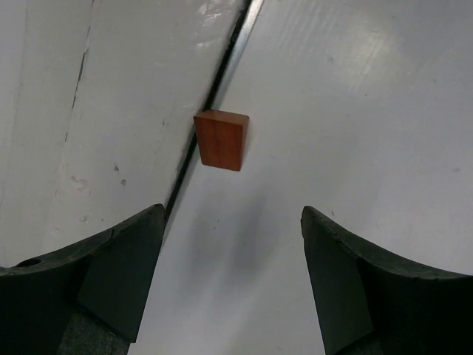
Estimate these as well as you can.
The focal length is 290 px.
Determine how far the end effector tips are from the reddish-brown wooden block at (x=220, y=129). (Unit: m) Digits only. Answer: 0.053
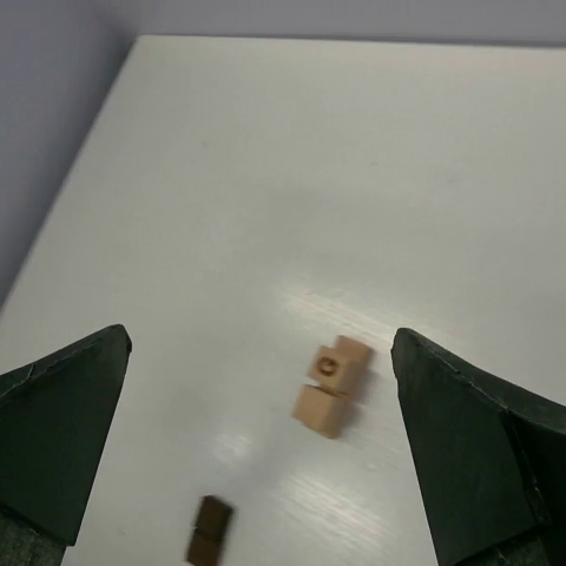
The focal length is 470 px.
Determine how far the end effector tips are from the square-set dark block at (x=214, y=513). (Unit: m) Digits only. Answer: 0.356
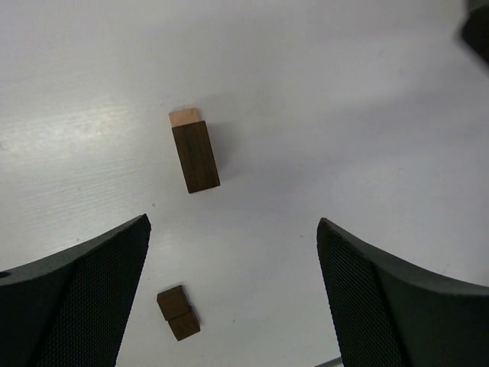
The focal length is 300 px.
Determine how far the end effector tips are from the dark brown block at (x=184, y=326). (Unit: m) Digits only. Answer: 0.262
